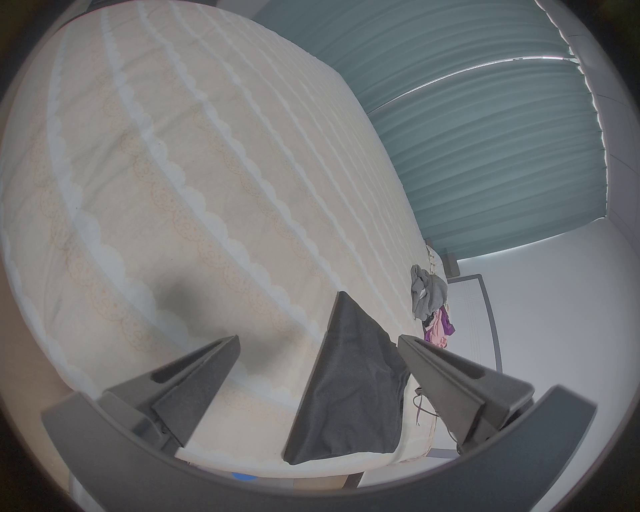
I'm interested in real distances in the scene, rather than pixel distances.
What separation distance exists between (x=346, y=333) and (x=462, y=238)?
6.401 feet

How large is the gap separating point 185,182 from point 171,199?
0.02m

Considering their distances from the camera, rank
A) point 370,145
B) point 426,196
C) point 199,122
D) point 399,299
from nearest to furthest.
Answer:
point 199,122, point 399,299, point 370,145, point 426,196

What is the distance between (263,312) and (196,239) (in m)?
0.08

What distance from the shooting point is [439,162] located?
1.16 meters

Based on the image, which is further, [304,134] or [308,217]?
[304,134]

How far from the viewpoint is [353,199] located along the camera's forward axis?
1.114ft

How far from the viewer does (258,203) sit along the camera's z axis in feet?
0.54

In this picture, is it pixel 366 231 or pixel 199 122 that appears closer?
pixel 199 122

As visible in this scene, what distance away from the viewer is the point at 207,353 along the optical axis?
0.06 m

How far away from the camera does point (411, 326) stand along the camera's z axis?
49.9 centimetres

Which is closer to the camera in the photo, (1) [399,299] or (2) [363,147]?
(1) [399,299]

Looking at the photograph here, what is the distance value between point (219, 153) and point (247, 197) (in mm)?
53

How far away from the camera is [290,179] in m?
0.21

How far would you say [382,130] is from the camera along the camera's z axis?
120.6 cm

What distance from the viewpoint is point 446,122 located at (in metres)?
0.94

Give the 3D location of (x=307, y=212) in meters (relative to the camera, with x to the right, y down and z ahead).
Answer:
(-0.016, -0.058, 0.221)

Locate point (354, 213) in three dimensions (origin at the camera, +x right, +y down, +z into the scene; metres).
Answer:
(0.068, -0.084, 0.328)

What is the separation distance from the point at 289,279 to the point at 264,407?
0.12m

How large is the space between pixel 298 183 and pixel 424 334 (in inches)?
31.70

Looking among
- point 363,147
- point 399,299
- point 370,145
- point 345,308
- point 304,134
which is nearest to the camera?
point 345,308

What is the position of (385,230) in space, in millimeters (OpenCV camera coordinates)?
(186, -74, 468)

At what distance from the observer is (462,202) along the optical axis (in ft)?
4.16
